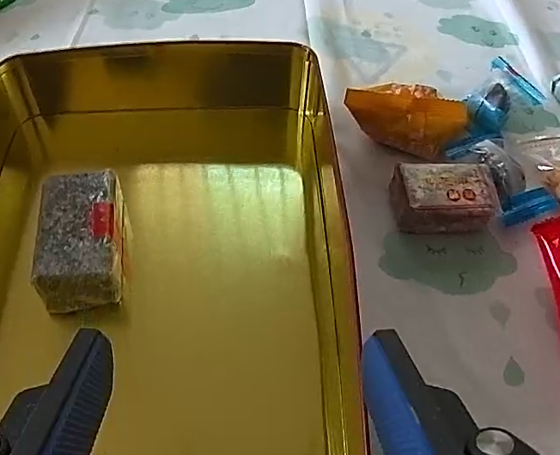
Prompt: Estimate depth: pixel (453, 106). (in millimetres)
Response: 271

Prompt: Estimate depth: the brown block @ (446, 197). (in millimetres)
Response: 245

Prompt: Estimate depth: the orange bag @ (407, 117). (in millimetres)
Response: 269

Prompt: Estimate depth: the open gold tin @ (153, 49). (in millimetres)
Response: 261

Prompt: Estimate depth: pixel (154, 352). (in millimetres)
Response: 218

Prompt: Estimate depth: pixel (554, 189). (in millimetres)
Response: 276

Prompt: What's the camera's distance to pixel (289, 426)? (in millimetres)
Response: 204

